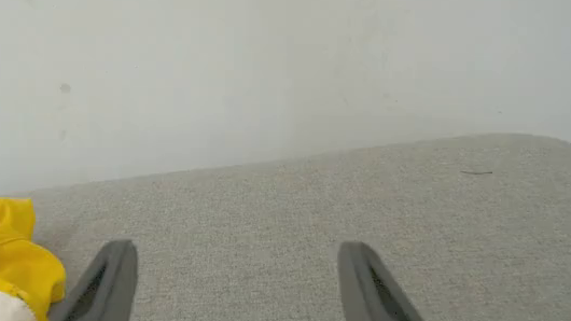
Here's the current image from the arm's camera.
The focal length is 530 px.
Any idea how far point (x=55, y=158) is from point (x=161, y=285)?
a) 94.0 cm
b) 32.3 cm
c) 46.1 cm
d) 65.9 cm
b
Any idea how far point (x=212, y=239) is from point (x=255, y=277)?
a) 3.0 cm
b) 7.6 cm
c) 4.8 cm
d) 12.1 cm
c
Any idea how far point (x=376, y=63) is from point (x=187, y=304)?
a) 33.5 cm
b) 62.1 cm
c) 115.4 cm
a
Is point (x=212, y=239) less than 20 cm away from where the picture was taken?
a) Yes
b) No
b
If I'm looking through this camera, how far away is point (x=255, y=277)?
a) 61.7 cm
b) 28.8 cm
b
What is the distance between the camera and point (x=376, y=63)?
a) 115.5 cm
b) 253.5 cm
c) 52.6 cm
c
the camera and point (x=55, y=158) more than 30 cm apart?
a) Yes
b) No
a
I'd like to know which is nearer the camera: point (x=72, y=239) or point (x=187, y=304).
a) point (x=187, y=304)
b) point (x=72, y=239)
a
